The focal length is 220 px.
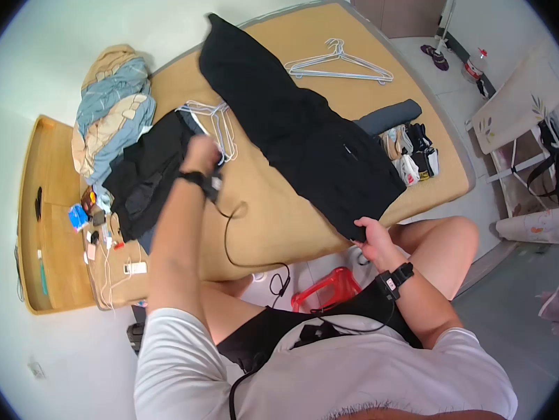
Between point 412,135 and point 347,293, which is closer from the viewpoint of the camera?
point 412,135

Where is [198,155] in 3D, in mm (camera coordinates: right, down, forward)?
(-191, -130, 472)

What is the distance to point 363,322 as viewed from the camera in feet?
1.35

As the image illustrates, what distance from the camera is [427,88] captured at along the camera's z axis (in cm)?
58.9

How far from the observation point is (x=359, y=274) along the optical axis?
91.4cm

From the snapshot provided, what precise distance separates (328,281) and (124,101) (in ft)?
4.17

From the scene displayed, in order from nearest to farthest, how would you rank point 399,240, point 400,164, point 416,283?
point 416,283 < point 400,164 < point 399,240

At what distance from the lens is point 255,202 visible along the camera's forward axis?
0.68 metres

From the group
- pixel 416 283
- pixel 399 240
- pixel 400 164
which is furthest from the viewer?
pixel 399 240

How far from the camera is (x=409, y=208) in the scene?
0.56 meters

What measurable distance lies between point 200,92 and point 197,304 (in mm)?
888

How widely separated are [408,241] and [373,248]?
0.841 feet

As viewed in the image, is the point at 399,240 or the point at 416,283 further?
the point at 399,240

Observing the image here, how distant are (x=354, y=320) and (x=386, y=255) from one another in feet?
0.54

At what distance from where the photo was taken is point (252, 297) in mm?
1137

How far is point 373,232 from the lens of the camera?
0.47 metres

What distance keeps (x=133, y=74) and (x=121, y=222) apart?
732 mm

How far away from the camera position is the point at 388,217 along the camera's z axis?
57.2 cm

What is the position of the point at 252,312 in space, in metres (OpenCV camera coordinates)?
(-0.077, 0.293, 0.564)

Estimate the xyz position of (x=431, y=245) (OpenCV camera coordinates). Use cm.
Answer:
(40.7, 9.3, 46.1)

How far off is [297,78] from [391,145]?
421 mm

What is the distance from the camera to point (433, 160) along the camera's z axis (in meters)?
0.53
